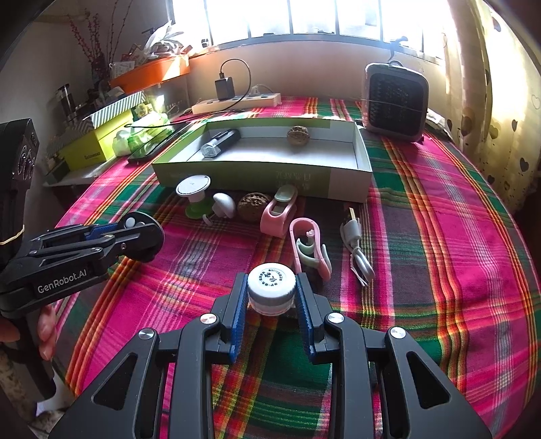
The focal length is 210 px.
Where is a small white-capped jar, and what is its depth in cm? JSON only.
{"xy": [270, 292], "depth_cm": 10.6}
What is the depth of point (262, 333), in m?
0.115
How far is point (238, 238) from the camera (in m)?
0.172
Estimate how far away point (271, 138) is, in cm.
30.2
